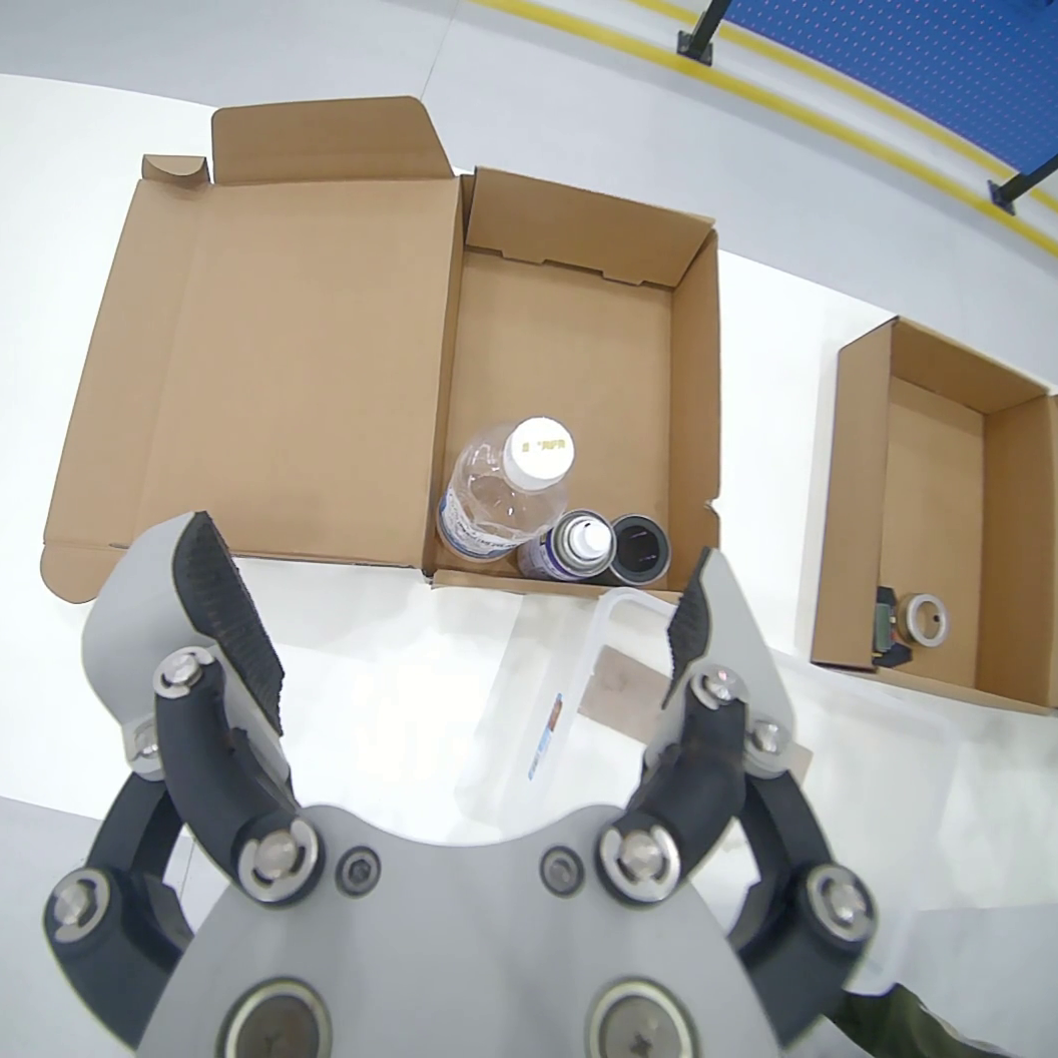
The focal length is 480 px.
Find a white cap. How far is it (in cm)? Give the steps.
Position in the image: (535, 457)
Opposite edges: (538, 417), (538, 490)
Apparent size = 490 - 417 = 73 px
Real size ≈ 3.4 cm
Distance from the camera = focal length × real size / apparent size = 480 × 3.4 / 73 = 22.4 cm
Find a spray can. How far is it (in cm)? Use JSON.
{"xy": [575, 549], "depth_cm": 29.5}
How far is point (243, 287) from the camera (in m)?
0.364
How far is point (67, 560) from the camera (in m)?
0.312
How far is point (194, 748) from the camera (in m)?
0.075
